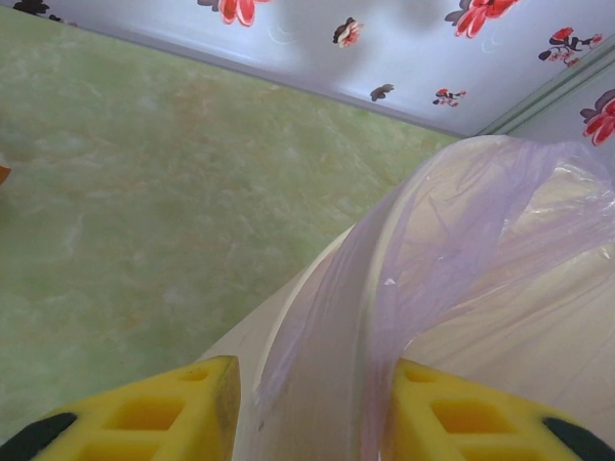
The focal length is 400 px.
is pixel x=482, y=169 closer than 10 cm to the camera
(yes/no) No
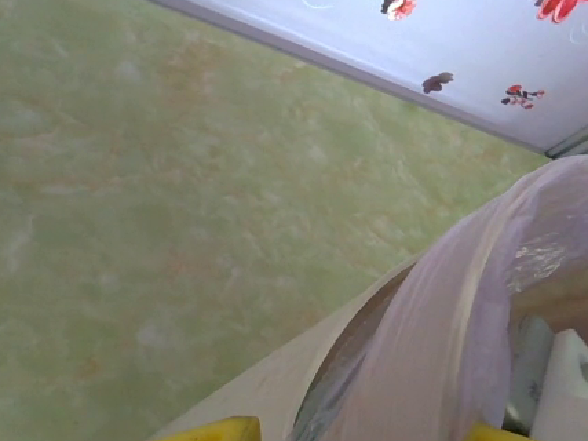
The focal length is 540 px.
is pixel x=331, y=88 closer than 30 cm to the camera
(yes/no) No
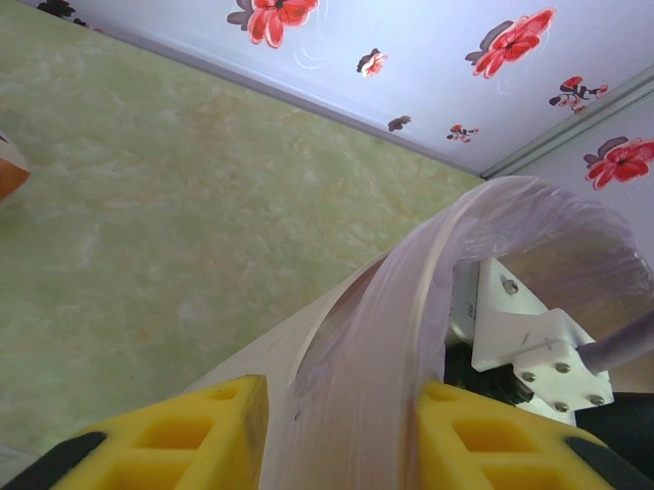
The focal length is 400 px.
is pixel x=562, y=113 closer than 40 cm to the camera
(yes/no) No
